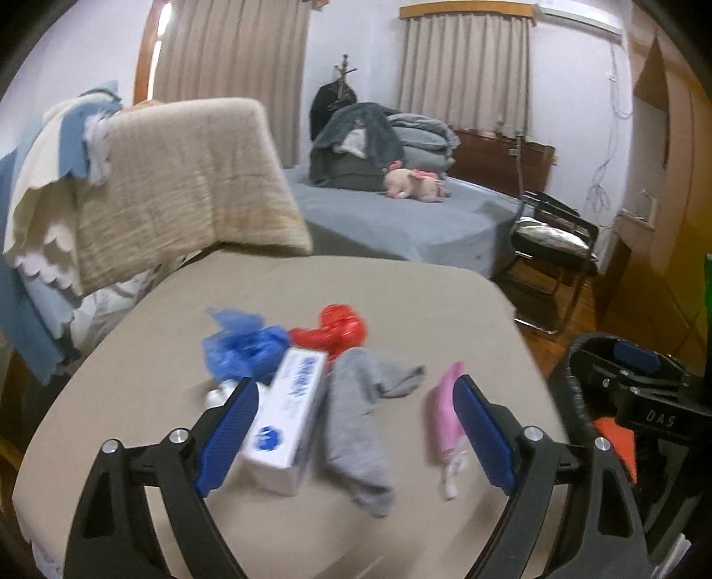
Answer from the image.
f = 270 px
> Camera-to-surface at <303, 511> range? Tell me briefly.
Somewhere near 15.0 cm.
> Camera-to-surface at <239, 234> range? Tell me briefly.
Somewhere near 45.1 cm.
> Camera-to-surface at <297, 97> range? Tell me briefly.
Somewhere near 208.2 cm.
